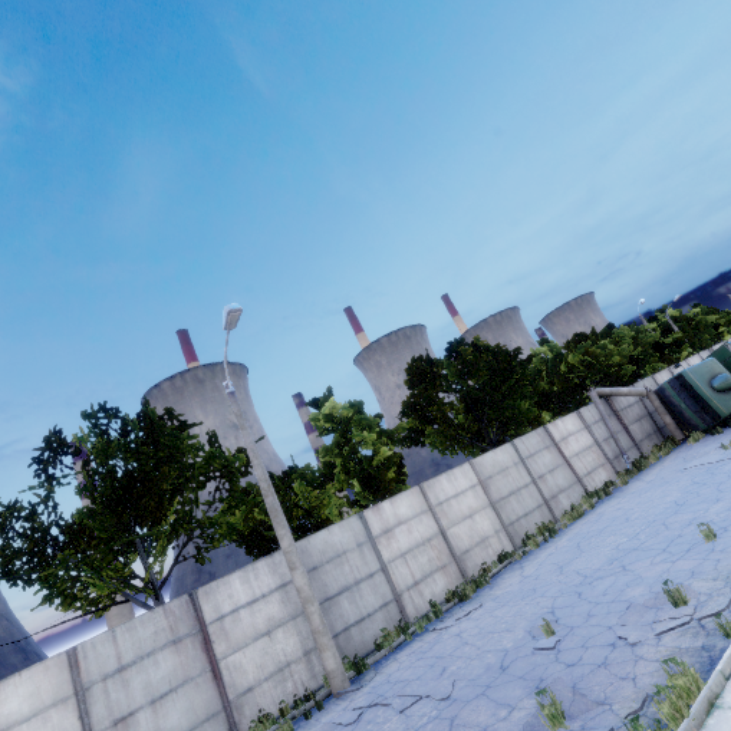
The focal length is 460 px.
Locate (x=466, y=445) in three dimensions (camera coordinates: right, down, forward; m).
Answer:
(5.28, 4.40, 25.23)

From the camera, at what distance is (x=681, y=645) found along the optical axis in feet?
24.7

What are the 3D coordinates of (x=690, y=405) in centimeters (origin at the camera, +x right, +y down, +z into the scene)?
(1651, 213, 2481)

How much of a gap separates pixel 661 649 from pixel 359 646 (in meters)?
8.70

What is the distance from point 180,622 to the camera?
11.8 metres

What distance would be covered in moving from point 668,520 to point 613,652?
23.7ft

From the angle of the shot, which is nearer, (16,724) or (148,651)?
(16,724)

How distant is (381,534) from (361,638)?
3.12 m

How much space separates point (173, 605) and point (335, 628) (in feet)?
15.5

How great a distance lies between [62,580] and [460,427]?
19605mm

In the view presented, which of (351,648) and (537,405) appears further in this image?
(537,405)

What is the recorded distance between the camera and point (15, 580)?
15319 mm

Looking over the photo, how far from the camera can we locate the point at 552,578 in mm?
13390

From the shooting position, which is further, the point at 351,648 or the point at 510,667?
the point at 351,648

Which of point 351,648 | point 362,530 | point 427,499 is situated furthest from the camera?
point 427,499

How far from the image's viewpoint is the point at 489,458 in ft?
65.5

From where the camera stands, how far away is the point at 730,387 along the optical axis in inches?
934

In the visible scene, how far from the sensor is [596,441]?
2421 cm

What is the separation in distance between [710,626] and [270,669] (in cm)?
1006

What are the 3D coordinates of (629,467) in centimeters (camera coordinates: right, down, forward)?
(1332, 526, 2448)

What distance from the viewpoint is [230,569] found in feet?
256

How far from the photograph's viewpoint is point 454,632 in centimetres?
1252

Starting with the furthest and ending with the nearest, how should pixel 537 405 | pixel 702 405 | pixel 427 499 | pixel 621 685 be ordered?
pixel 537 405, pixel 702 405, pixel 427 499, pixel 621 685
